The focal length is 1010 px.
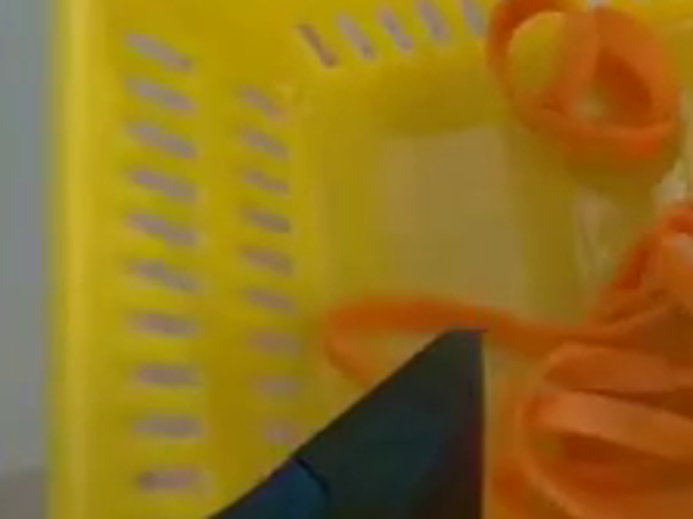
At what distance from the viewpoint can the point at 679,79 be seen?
0.16 meters

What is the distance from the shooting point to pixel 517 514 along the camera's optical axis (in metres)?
0.15

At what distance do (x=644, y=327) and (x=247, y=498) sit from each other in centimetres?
9.3

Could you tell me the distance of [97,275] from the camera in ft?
0.45

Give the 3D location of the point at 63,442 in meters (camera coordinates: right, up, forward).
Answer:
(-0.033, -0.022, 0.131)

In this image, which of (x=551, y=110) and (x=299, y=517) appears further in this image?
(x=551, y=110)

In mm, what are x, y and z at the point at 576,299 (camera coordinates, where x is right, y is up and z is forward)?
(38, -7, 163)

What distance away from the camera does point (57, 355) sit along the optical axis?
0.437 feet

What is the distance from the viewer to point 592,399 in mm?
142

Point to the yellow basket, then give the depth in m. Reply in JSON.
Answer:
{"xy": [175, 197], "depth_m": 0.155}

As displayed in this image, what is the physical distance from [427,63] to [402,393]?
106mm

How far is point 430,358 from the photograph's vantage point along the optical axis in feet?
0.30

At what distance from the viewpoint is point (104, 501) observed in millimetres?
131

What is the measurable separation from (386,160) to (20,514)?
0.09 meters

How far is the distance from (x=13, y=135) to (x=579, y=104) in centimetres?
11.9

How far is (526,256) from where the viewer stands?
0.552 ft

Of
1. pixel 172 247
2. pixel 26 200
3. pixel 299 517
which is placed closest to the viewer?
pixel 299 517
